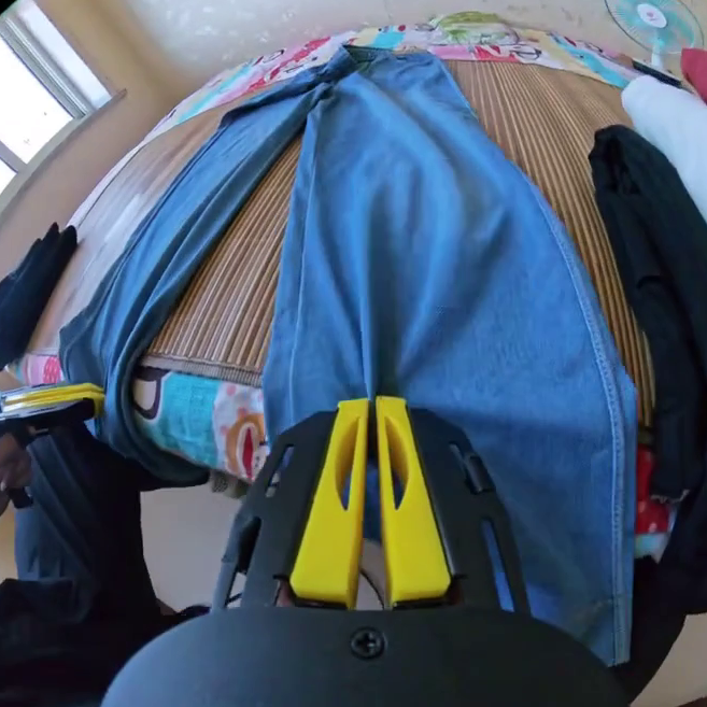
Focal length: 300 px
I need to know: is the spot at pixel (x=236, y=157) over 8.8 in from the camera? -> Yes
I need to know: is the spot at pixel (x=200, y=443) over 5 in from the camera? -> Yes
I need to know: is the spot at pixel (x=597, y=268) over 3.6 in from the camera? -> Yes
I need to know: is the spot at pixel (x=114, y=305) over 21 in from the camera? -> No
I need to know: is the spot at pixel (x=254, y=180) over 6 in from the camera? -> Yes
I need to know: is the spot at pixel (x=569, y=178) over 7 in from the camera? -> Yes
